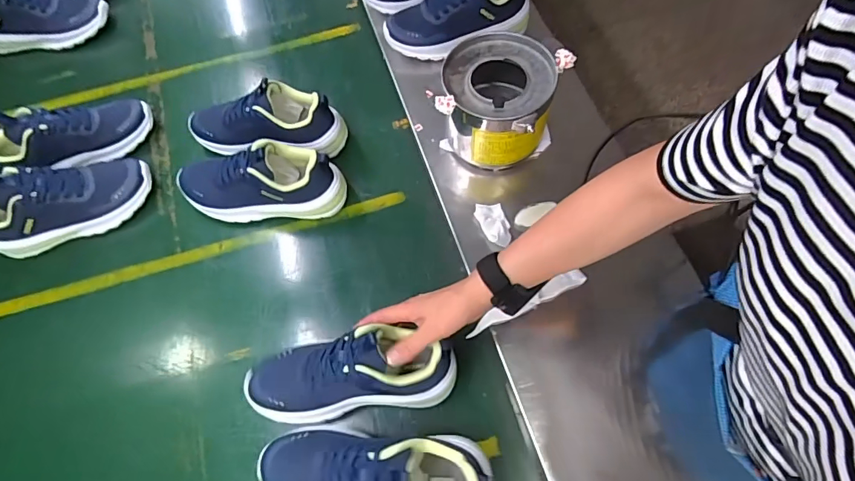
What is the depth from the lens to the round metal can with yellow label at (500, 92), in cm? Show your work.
Edge pixels: (500, 32), (500, 169)
Real span parallel to the image plane ≈ 18.6 cm
Span in the image = 169 - 32 = 137 px
Focal length ≈ 460 px
Depth = focal length · real span / span in the image = 460 · 18.6 / 137 = 62.5 cm
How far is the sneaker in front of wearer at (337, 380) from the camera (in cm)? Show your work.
Edge pixels: (243, 388), (456, 358)
Real span parallel to the image plane ≈ 23.2 cm
Span in the image = √((456 - 243)² + (388 - 358)²) = 215 px
Depth = focal length · real span / span in the image = 460 · 23.2 / 215 = 49.6 cm
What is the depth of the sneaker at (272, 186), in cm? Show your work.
Edge pixels: (176, 183), (344, 176)
Real span parallel to the image plane ≈ 22.6 cm
Span in the image = √((344 - 176)² + (183 - 176)²) = 168 px
Depth = focal length · real span / span in the image = 460 · 22.6 / 168 = 61.9 cm
